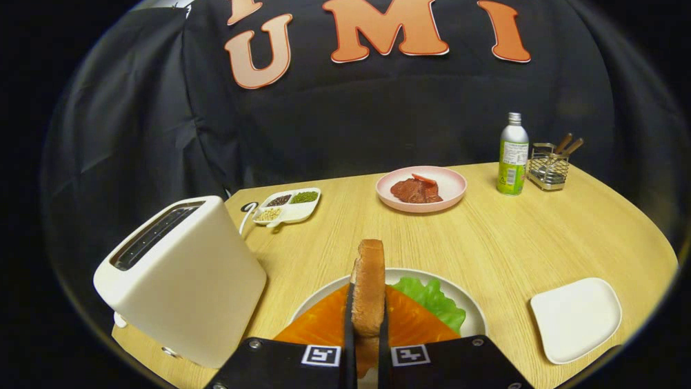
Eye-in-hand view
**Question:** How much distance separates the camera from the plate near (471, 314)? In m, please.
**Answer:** 0.176

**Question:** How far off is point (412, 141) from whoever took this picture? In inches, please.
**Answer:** 28.0

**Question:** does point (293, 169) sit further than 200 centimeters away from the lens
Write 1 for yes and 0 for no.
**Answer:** 0

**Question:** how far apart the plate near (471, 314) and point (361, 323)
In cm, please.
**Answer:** 16.5

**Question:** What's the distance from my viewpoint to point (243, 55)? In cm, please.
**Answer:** 66.0

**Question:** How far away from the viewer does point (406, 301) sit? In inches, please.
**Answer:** 4.5

